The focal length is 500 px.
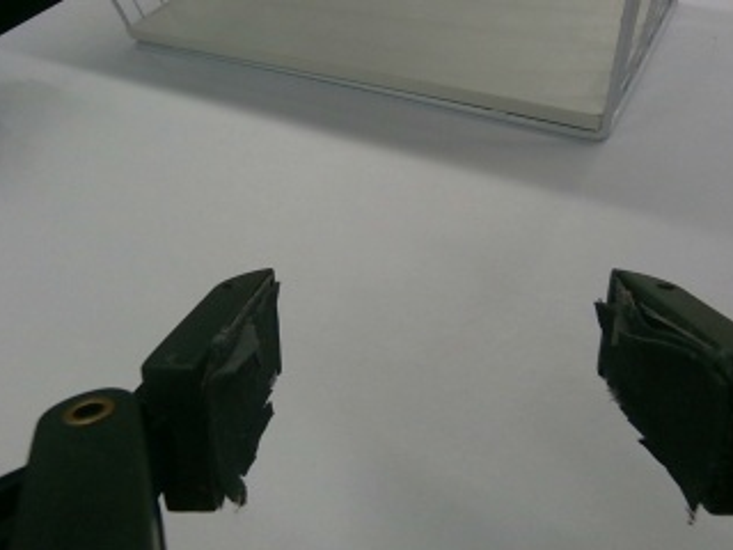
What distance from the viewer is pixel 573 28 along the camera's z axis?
297mm

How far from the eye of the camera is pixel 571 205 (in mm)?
232

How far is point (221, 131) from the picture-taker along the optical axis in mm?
328

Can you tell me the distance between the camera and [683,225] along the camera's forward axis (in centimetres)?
21.2

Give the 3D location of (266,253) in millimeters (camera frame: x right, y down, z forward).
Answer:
(-49, -11, 253)

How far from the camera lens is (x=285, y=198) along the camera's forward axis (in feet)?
0.904

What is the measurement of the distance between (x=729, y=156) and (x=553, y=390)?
15.5cm

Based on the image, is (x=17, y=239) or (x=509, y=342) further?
(x=17, y=239)

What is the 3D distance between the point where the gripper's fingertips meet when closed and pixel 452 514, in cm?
9.0

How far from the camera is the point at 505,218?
0.771 ft

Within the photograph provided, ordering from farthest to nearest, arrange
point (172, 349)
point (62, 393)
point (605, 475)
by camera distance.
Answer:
point (62, 393) > point (605, 475) > point (172, 349)

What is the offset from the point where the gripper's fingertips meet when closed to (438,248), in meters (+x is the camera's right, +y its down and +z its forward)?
(0.018, -0.019, 0.121)

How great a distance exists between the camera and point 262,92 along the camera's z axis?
0.347 meters

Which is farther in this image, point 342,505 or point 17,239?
point 17,239

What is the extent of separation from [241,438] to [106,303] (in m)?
0.204

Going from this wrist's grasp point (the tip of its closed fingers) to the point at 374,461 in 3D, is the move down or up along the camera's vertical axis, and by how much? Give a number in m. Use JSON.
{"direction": "down", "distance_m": 0.061}

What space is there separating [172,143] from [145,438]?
0.303m

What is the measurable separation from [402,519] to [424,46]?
0.273m

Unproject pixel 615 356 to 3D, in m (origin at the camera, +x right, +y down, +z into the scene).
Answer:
(0.047, 0.015, 0.090)

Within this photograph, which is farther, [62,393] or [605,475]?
[62,393]

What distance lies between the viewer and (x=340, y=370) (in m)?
0.204

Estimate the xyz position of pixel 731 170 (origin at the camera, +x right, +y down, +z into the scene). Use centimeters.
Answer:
(17.4, -5.0, 22.5)

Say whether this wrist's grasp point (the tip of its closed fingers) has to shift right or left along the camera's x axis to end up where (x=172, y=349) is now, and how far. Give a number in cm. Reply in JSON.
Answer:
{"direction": "left", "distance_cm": 4.3}

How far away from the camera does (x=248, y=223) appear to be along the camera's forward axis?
269mm

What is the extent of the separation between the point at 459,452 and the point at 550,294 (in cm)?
7.7

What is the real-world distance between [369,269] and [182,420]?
167 millimetres

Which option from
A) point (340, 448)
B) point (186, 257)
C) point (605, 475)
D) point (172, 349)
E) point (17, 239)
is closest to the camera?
point (172, 349)
